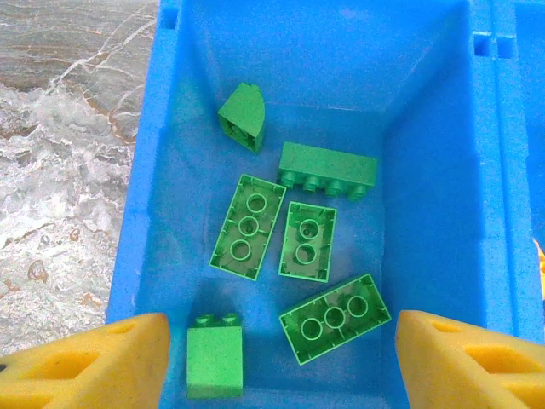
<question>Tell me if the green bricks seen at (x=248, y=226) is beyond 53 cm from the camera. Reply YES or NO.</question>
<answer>NO</answer>
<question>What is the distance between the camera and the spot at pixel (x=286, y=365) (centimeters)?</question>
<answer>22.0 cm</answer>
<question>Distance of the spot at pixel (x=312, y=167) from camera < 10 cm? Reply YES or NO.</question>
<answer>NO</answer>
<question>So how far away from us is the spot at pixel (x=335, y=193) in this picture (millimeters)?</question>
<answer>232 mm</answer>
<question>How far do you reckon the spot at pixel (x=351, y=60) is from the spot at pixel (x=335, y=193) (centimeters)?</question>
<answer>8.6 cm</answer>
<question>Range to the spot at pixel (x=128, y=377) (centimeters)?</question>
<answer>7.0 cm</answer>
